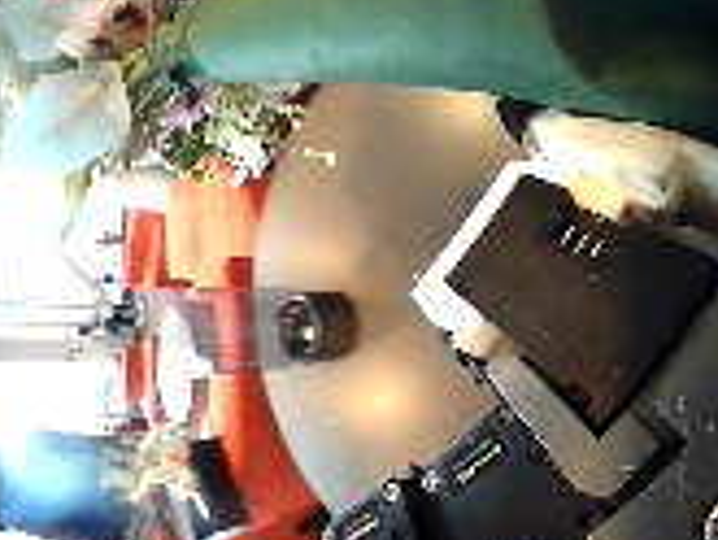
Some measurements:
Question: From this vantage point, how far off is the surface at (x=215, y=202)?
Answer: It's 178.6 centimeters away.

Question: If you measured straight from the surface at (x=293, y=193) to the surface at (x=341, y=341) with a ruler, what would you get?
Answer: It comes to 33.7 centimeters.

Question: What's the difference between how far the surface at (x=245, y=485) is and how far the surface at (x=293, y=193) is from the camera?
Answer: About 36.7 centimeters further away.

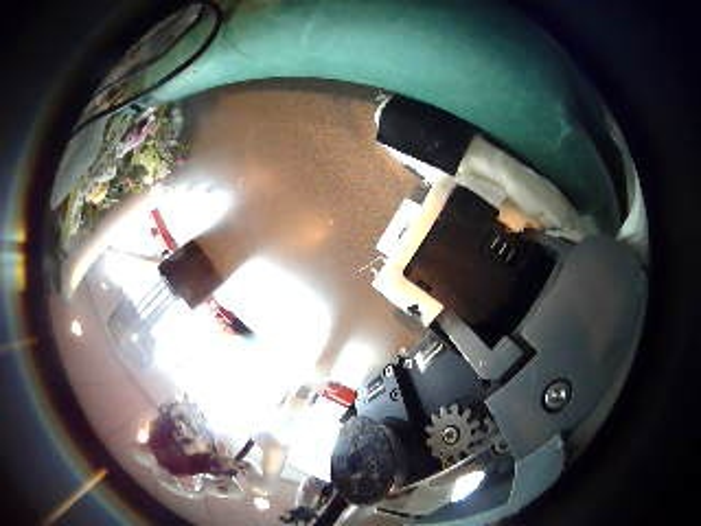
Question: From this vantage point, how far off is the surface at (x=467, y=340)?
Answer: It's 4.0 centimeters away.

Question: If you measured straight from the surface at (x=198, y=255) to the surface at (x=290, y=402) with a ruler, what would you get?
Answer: It comes to 50.4 centimeters.

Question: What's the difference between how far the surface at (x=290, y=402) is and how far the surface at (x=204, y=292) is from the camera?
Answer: About 16.5 centimeters further away.

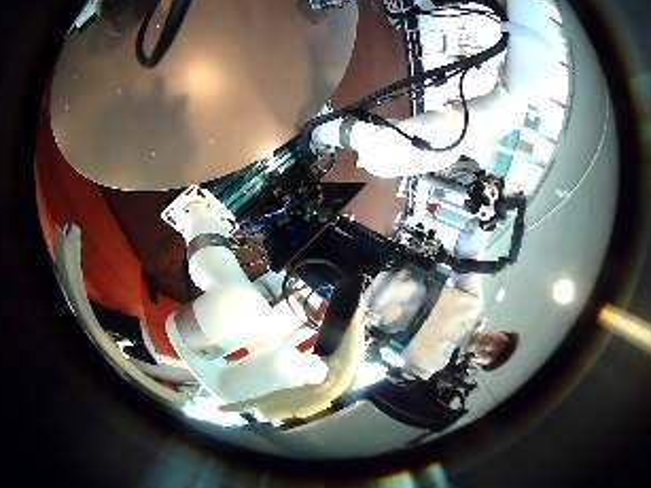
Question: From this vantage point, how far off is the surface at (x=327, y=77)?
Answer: It's 25.0 centimeters away.

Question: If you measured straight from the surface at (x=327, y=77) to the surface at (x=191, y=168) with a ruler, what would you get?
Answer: It comes to 39.2 centimeters.

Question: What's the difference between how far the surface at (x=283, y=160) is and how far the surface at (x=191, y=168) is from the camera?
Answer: About 19.5 centimeters further away.

